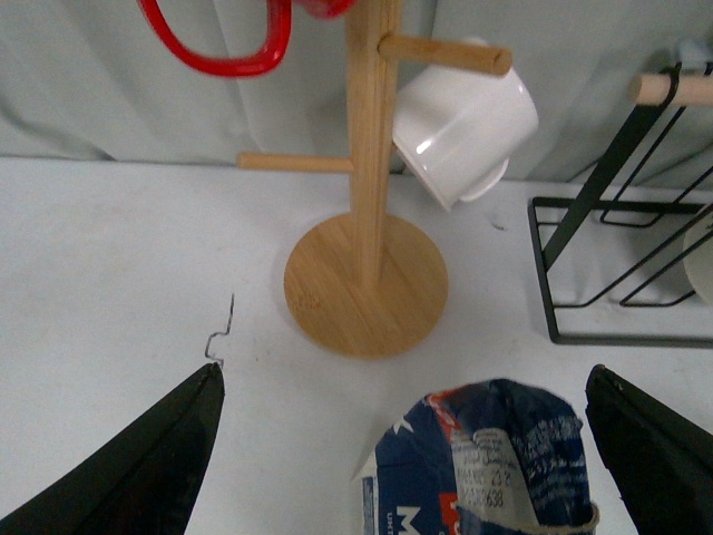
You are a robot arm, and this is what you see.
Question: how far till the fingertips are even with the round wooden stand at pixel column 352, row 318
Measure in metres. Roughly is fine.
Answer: 0.19 metres from the fingertips.

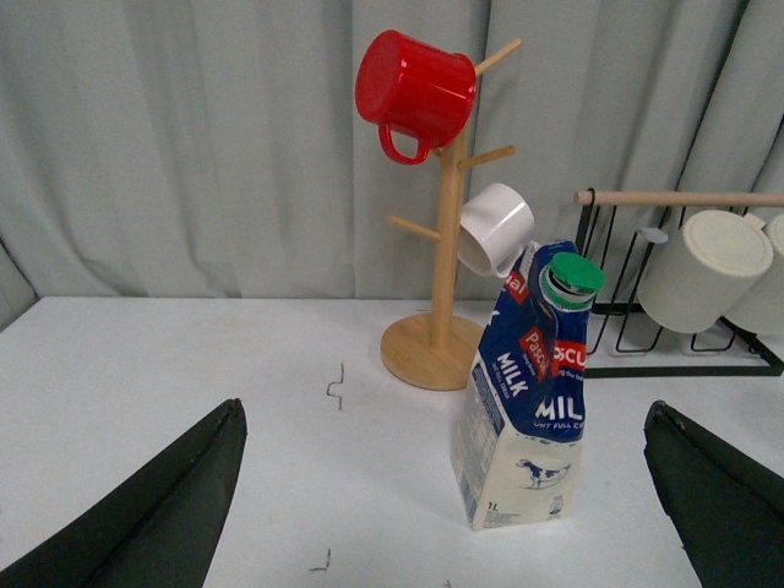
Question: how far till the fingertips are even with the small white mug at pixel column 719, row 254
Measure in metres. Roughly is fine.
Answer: 0.30 metres from the fingertips.

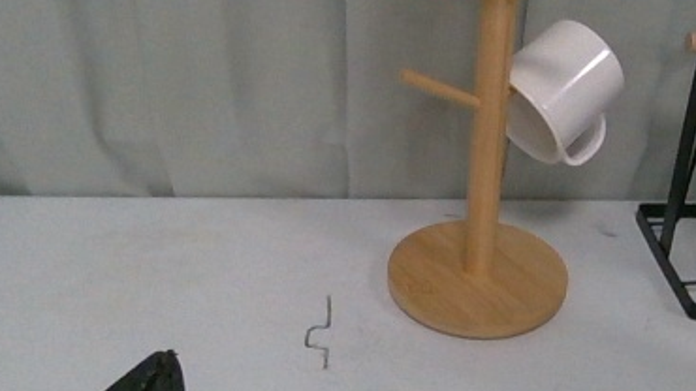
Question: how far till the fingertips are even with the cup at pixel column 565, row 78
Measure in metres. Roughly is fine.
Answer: 0.36 metres from the fingertips.

